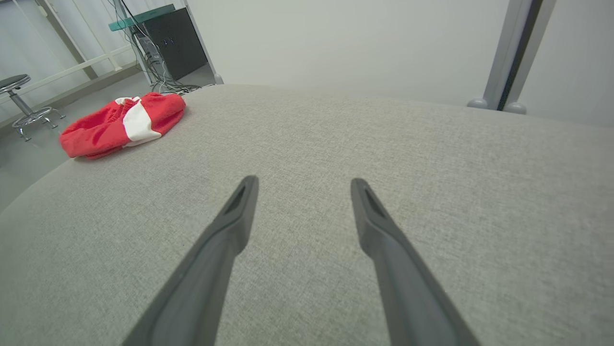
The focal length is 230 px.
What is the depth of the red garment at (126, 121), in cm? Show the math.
Physical size ≈ 21.0 cm
Endpoints: (61, 144), (184, 102)
Size in the image = √((184 − 61)² + (144 − 102)²) = 130 px
Distance from the camera = focal length × physical size / size in the image = 230 × 21.0 / 130 = 37.2 cm
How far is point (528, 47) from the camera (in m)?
0.411
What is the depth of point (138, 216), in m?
0.234
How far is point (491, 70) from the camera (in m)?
0.462
